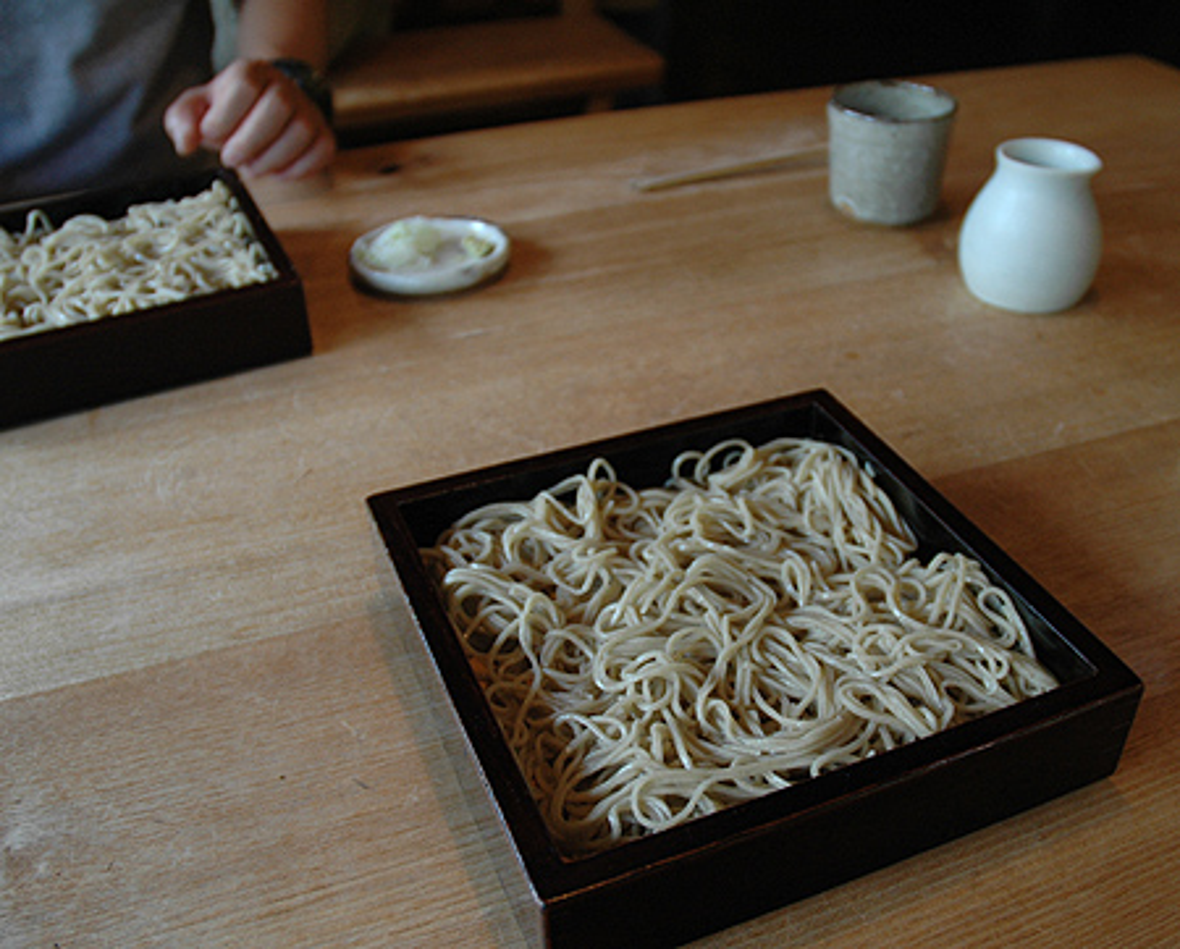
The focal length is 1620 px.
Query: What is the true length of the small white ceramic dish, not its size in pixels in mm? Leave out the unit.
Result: 93
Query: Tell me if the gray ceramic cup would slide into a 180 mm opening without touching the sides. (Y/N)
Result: Y
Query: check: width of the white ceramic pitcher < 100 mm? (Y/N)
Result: Y
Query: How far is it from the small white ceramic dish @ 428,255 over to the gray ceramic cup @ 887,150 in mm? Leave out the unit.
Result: 278
